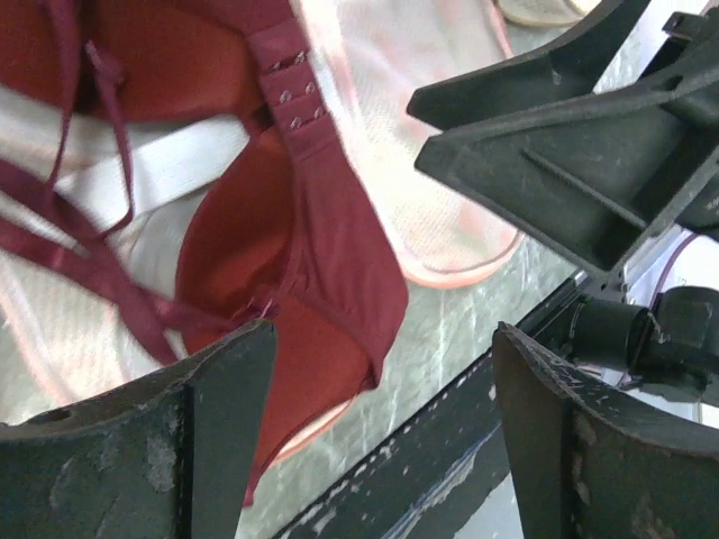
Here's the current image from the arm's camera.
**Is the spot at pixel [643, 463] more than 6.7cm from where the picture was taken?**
nope

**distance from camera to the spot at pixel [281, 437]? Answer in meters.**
0.223m

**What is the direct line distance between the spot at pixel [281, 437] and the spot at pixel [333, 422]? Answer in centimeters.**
5.6cm

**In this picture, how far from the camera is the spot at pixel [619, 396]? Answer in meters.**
0.085m

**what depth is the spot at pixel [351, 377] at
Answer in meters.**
0.259m

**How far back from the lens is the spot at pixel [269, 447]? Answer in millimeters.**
216mm

